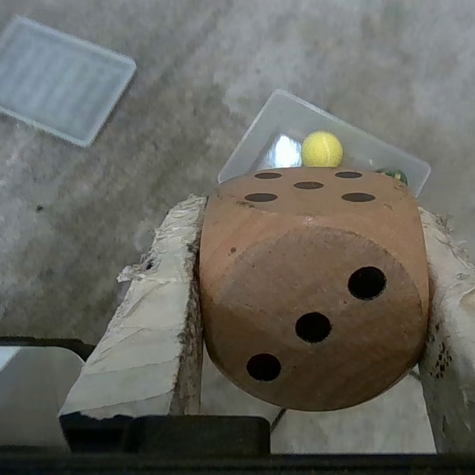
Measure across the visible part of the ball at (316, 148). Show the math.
Actual size ≈ 6.2 cm
Edges: (301, 148), (342, 148)
Apparent size = 342 − 301 = 41 px
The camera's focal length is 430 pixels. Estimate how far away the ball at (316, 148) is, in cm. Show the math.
Distance = focal length × actual size / apparent size = 430 × 6.2 / 41 = 65.0 cm
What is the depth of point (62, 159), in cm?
72.7
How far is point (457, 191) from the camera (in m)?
0.680
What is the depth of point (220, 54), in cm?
76.1
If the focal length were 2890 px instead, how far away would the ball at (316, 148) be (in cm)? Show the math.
Distance = focal length × actual size / apparent size = 2890 × 6.2 / 41 = 437.0 cm
